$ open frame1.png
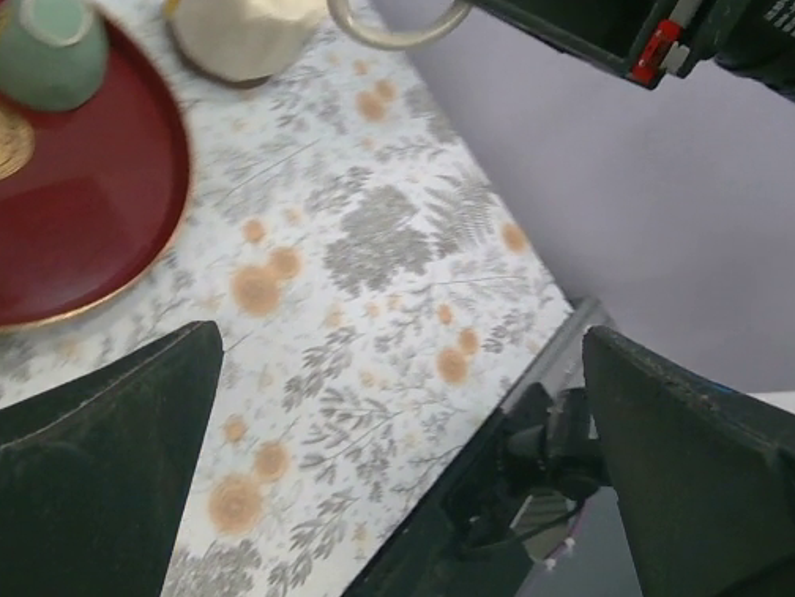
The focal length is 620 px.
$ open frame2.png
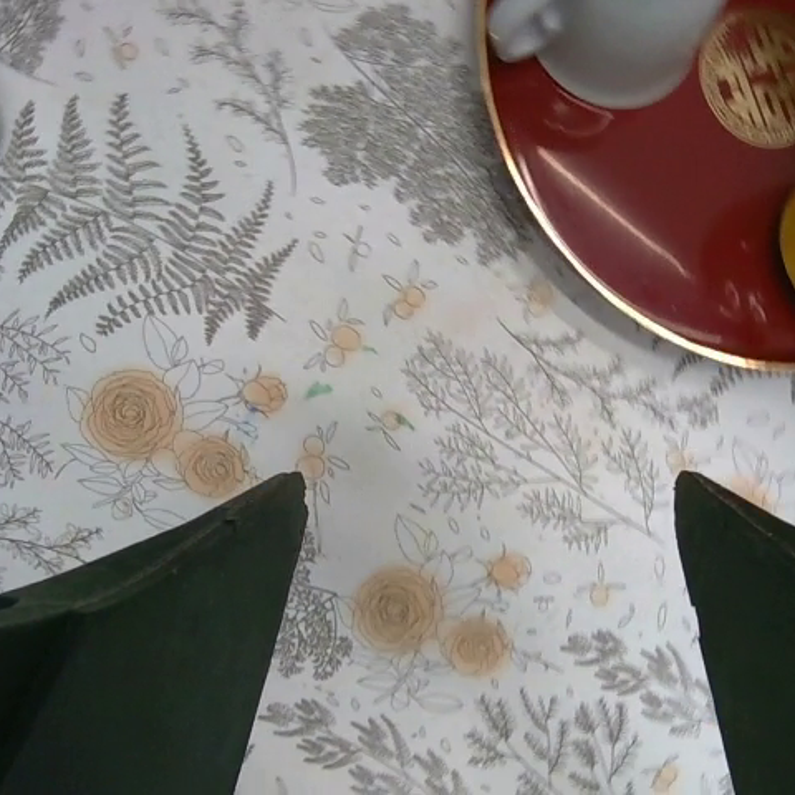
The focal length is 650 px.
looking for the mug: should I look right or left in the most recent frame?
Right
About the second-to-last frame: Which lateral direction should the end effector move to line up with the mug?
Left
